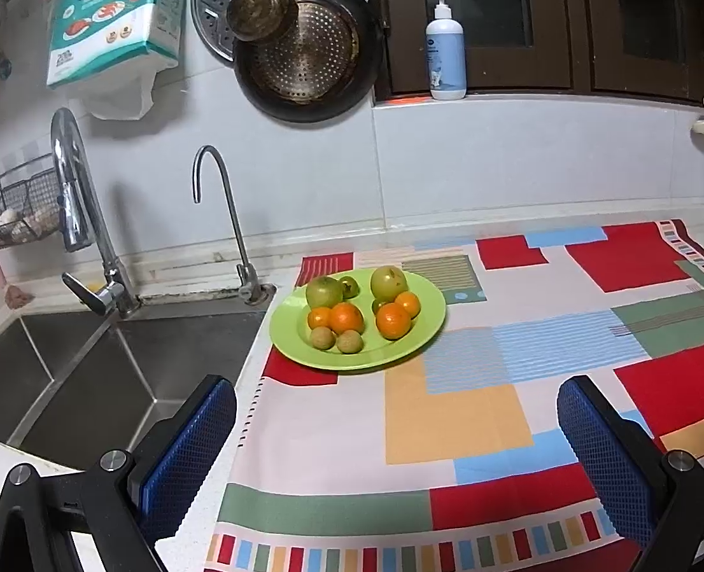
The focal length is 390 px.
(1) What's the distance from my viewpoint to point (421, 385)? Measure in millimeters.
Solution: 380 millimeters
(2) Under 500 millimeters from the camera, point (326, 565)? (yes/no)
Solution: Yes
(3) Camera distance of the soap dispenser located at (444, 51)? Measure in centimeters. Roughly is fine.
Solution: 51 centimeters
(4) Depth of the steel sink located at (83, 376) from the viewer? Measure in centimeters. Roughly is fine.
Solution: 53 centimeters
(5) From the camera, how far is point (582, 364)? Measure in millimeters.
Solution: 354 millimeters
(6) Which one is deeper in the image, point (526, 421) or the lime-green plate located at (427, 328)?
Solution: The lime-green plate located at (427, 328)
